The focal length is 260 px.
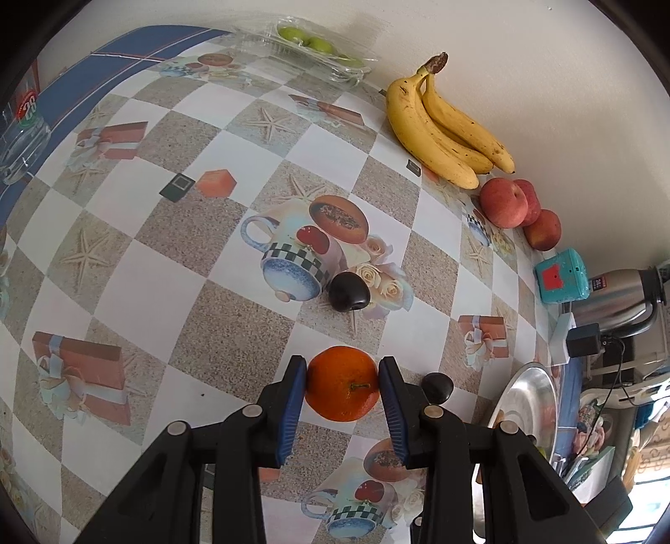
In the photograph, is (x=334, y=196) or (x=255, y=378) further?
(x=334, y=196)

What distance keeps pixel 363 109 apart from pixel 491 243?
0.242 metres

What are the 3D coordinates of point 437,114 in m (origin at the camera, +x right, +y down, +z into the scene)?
(0.126, -0.232, 0.254)

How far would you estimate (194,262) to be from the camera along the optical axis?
149mm

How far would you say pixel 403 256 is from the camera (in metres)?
0.219

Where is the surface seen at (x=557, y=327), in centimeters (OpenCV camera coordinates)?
(40.0, 6.0, 34.6)

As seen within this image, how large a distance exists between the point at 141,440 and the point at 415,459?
15.7 centimetres

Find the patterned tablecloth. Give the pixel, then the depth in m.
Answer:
(125, 268), 0.127 m

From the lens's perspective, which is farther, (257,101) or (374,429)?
(257,101)

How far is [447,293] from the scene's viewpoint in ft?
0.759

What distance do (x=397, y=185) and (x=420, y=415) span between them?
224 mm

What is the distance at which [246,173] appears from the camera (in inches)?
7.02

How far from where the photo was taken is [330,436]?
6.17 inches

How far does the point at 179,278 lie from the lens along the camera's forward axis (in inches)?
5.62

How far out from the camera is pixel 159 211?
5.67 inches

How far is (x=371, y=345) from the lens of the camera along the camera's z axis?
7.37 inches

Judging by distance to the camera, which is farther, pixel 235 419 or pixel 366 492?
pixel 366 492

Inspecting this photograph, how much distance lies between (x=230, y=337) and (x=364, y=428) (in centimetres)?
11.2
